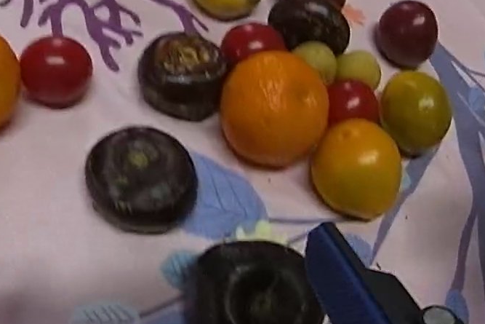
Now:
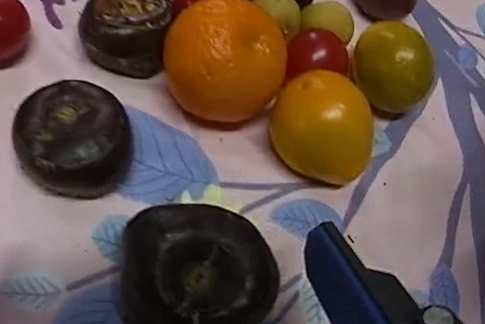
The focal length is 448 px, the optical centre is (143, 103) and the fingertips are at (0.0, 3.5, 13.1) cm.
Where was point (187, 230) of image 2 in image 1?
[252, 263]
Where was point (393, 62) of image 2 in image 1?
[416, 110]
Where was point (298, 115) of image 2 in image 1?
[338, 160]
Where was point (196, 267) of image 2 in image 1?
[260, 295]
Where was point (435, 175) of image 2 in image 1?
[449, 208]
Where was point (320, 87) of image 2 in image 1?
[357, 135]
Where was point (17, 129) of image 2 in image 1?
[92, 172]
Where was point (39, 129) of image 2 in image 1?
[115, 173]
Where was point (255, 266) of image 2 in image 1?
[307, 293]
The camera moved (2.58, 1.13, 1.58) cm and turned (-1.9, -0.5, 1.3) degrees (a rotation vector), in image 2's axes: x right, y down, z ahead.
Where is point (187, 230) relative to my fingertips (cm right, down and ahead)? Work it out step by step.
Match in image 1: (252, 263)
Lens distortion: too large to triangulate
Depth ~ 12.4 cm
Right of the camera = (x - centre x) * depth / focal length = (187 - 143) * 12.4 / 448 = 1.2 cm
Down from the camera = (y - centre y) * depth / focal length = (230 - 103) * 12.4 / 448 = 3.5 cm
From the fingertips = (right, down, depth) - fingertips = (1.2, 3.5, 12.4) - (0.0, 3.5, 13.1) = (1.2, 0.0, -0.7) cm
Between the fingers? yes
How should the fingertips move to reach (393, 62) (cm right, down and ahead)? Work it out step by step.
Match in image 1: (416, 110)
Lens distortion: too large to triangulate
Depth ~ 16.5 cm
Right of the camera ~ 10.3 cm
Down from the camera ~ -1.7 cm
From the fingertips = (right, down, depth) - fingertips = (10.3, -1.7, 16.5) - (0.0, 3.5, 13.1) = (10.3, -5.2, 3.4) cm
Between the fingers? no
